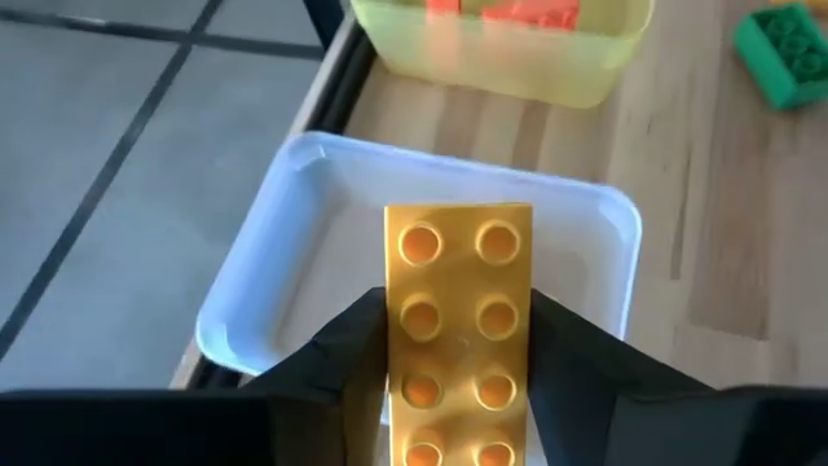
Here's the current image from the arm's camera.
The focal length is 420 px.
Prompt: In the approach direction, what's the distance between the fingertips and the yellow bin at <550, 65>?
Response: Approximately 18.5 cm.

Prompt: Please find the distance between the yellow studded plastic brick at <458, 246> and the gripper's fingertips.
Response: My estimate: 2.6 cm.

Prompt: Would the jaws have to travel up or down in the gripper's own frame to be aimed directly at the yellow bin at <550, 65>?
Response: Move the gripper up.

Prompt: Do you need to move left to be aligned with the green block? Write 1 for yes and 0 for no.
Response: 0

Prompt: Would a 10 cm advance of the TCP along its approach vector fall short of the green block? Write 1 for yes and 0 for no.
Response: 1

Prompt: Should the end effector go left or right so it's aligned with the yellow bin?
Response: The answer is right.

